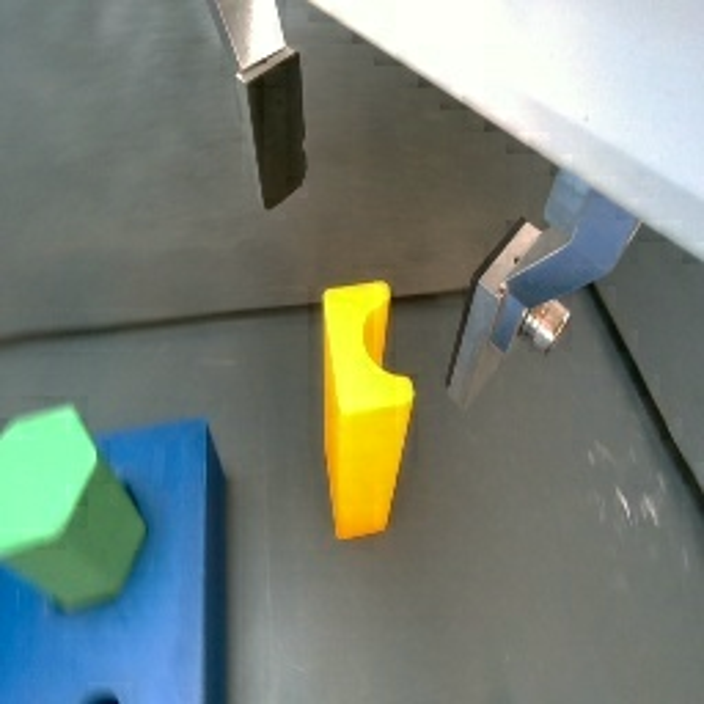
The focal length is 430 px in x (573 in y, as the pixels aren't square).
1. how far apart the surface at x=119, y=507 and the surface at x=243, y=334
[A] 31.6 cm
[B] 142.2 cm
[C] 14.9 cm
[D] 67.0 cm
[C] 14.9 cm
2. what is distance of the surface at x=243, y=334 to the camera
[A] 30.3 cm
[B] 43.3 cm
[A] 30.3 cm
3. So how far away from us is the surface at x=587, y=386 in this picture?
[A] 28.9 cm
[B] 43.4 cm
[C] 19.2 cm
[A] 28.9 cm
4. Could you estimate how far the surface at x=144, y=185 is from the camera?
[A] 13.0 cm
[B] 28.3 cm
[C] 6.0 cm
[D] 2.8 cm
[B] 28.3 cm
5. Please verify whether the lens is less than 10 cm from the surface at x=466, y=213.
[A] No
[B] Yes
[A] No
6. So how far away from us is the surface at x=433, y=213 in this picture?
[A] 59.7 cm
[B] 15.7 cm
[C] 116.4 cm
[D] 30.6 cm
[D] 30.6 cm
